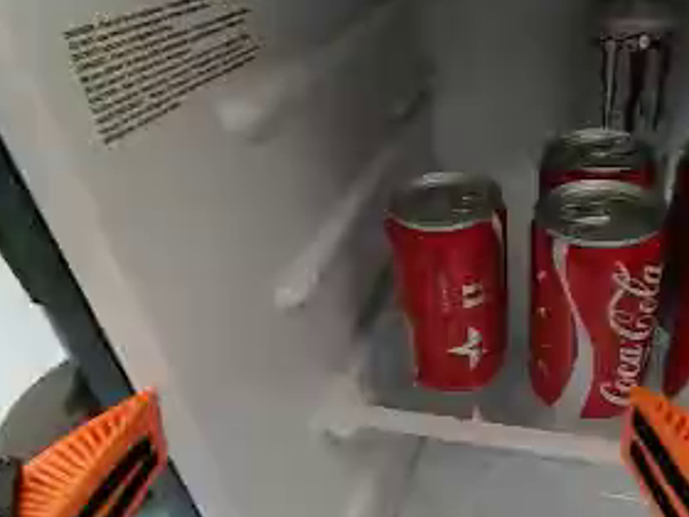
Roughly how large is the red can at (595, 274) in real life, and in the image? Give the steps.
Physical size ≈ 10.9 cm
Opposite edges: (589, 417), (600, 181)
Apparent size = √((600 − 589)² + (417 − 181)²) = 236 px
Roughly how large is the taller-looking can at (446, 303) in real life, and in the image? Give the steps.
Physical size ≈ 10.8 cm
Opposite edges: (446, 173), (446, 390)
Apparent size = 390 − 173 = 217 px
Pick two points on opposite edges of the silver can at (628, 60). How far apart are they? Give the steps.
Physical size ≈ 4.1 cm
Opposite edges: (601, 60), (673, 60)
Apparent size = 673 − 601 = 72 px
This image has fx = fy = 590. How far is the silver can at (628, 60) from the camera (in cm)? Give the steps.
Distance = focal length × physical size ÷ apparent size = 590 × 4.1 ÷ 72 = 33.6 cm
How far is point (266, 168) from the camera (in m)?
0.245
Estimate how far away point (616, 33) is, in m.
0.353
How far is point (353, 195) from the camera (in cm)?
32.8
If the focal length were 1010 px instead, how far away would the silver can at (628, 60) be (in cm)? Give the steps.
Distance = focal length × physical size ÷ apparent size = 1010 × 4.1 ÷ 72 = 57.5 cm
